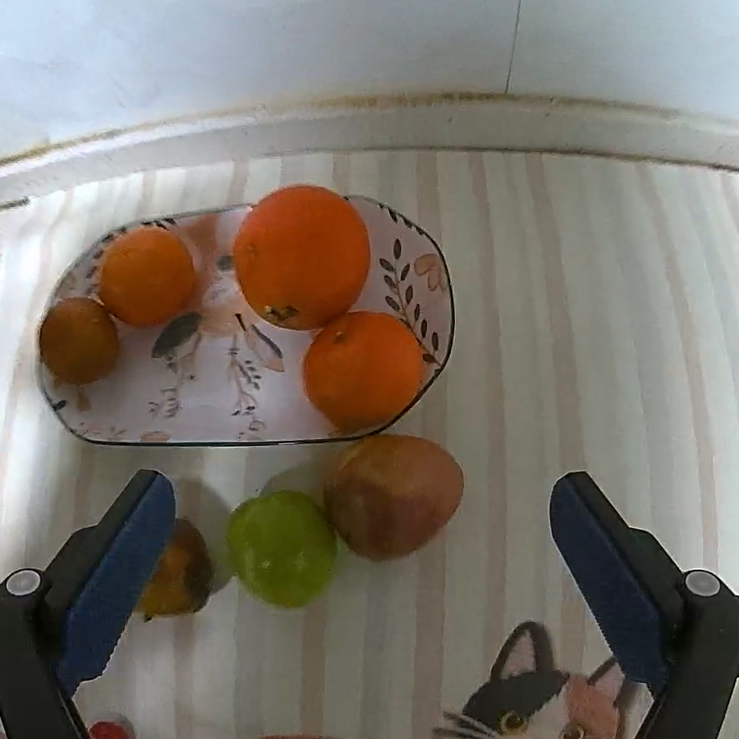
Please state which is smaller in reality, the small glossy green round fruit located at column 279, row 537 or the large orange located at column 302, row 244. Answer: small glossy green round fruit
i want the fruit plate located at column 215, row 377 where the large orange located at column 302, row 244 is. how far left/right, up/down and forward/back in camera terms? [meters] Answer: right 0.061, then up 0.072, then back 0.054
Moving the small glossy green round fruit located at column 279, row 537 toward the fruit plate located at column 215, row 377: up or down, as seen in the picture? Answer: up
